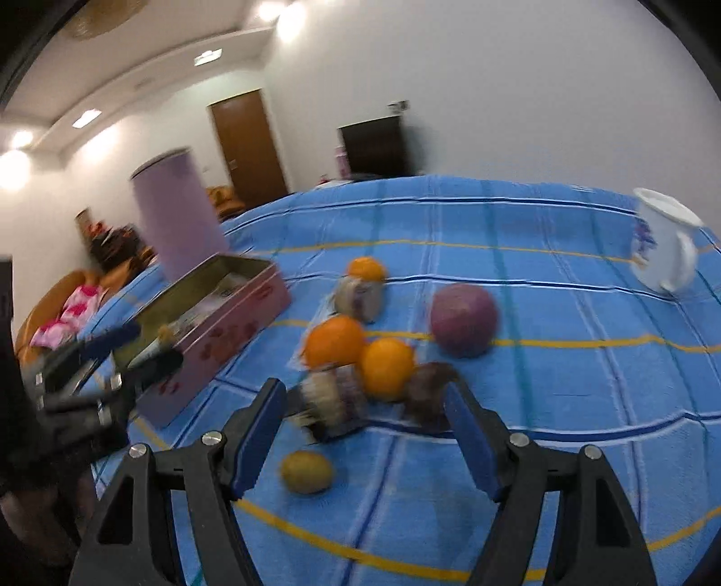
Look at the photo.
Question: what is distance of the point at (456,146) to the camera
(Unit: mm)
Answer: 1325 mm.

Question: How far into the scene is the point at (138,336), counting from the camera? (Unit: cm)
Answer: 16.8 cm.

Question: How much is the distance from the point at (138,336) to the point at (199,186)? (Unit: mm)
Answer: 318 mm.

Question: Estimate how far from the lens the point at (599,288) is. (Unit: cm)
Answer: 20.0 cm.

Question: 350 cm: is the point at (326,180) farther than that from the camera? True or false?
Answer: False.

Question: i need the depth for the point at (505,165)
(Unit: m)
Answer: 1.140 m.

